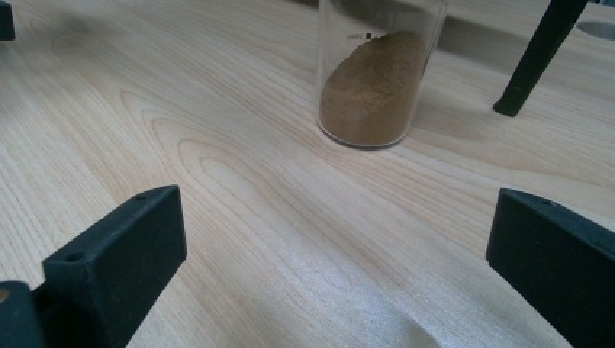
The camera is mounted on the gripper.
**distance from camera to the spot at (68, 61)?**
0.207m.

**the spot at (315, 202) further from lens than the spot at (261, 121)**
No.

**Need the farther of the spot at (119, 32) and the spot at (386, 173) from the camera.**
The spot at (119, 32).

**Work out how far the spot at (382, 218) is from the camera's viewpoint.**
0.122m.

**From this vantage point, how far off is the spot at (563, 144)?**
0.152m.

